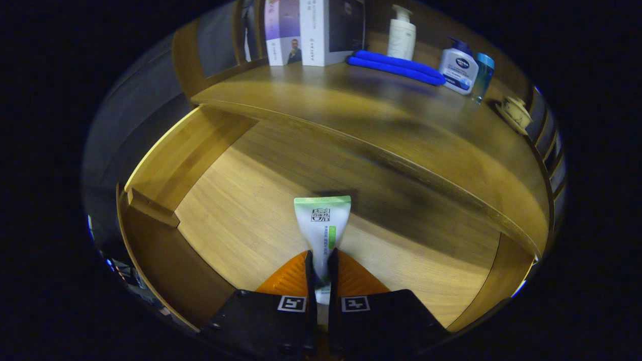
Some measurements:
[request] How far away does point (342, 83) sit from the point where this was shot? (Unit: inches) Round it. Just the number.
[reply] 5
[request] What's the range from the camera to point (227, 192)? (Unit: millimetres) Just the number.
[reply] 187
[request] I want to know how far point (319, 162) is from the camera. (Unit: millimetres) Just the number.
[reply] 209
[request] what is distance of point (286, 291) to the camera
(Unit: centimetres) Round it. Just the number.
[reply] 7
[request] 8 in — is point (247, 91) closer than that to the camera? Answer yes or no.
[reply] Yes.
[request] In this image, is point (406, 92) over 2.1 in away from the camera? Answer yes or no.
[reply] Yes.
